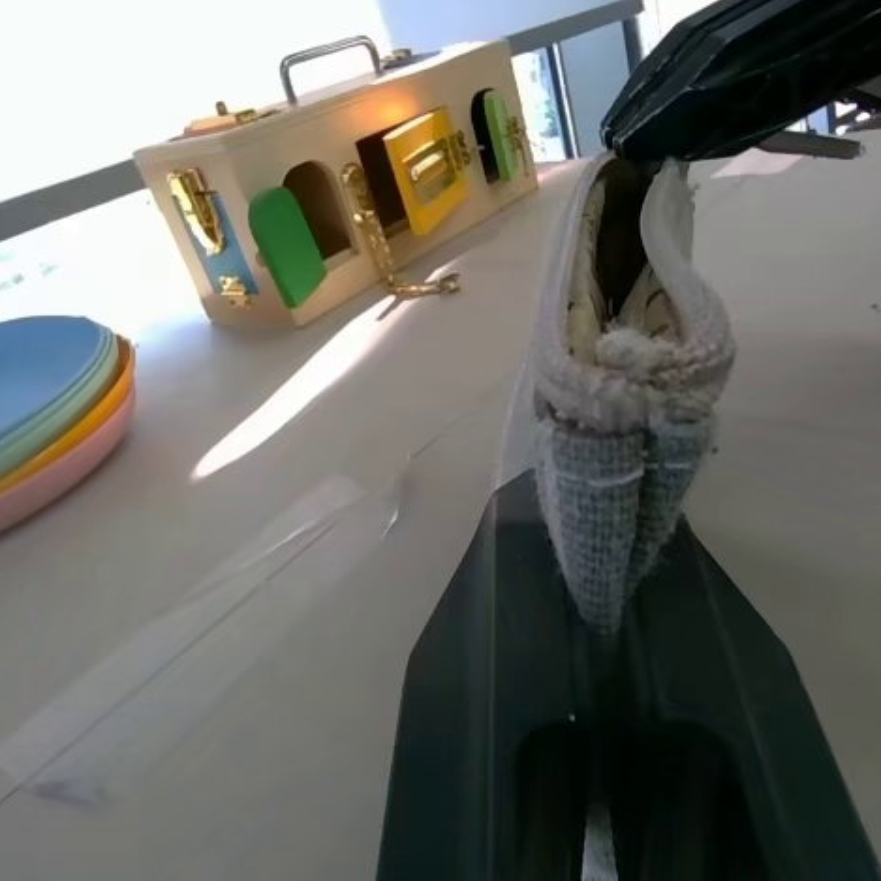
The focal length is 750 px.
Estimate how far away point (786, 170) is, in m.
0.550
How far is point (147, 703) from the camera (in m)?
0.238
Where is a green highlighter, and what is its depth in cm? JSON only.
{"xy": [280, 228], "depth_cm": 47.4}
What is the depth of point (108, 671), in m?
0.255
